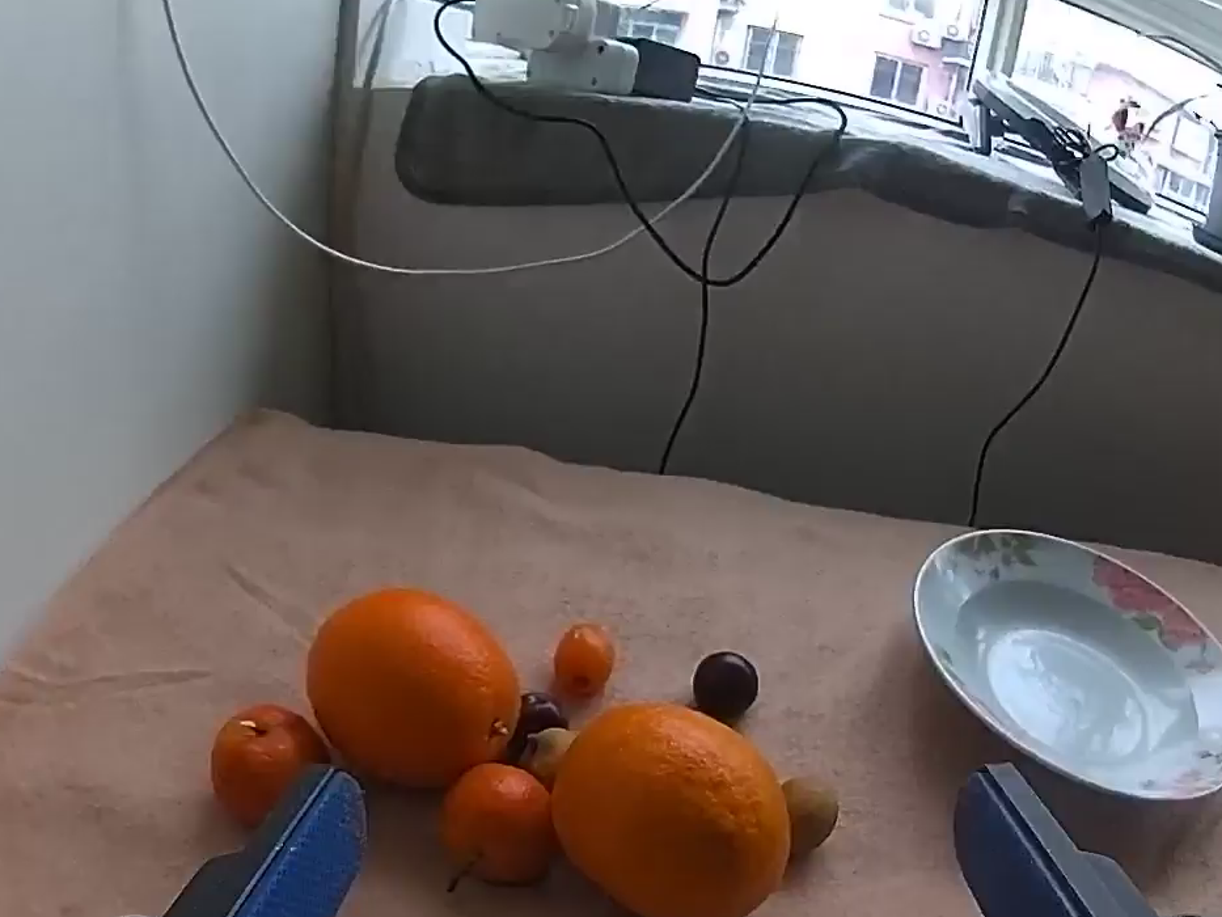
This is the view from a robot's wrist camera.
Q1. If you faced the camera, which of your ears, right or left, would be nearer to the floral plate at <1070, 658>?
A1. left

Q2. A person stands in front of the camera, facing it. Which of their hands, left or right, is farther from the floral plate at <1070, 658>?
A2. right

